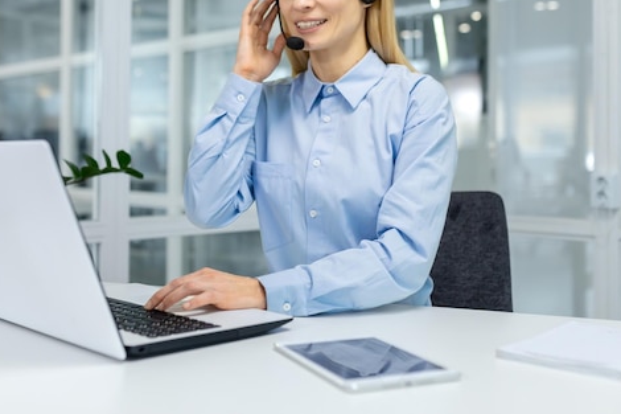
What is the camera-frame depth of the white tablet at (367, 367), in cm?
96.4
